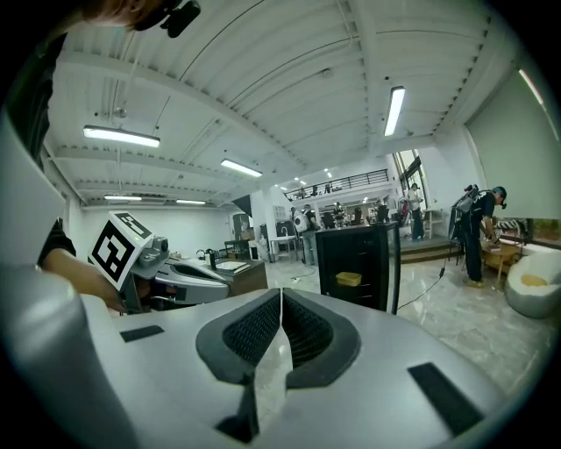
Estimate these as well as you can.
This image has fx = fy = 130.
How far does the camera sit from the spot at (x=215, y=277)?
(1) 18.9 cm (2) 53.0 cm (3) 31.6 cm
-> (1) 18.9 cm
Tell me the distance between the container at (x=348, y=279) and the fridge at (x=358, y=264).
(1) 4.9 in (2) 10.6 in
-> (1) 4.9 in
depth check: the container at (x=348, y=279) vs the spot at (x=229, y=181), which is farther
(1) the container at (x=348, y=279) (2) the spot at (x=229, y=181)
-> (2) the spot at (x=229, y=181)
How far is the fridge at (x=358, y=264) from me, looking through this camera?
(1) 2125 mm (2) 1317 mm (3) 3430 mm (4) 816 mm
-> (4) 816 mm
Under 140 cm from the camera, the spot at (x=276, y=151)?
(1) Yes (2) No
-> (2) No
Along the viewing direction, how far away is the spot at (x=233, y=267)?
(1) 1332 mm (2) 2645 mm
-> (1) 1332 mm
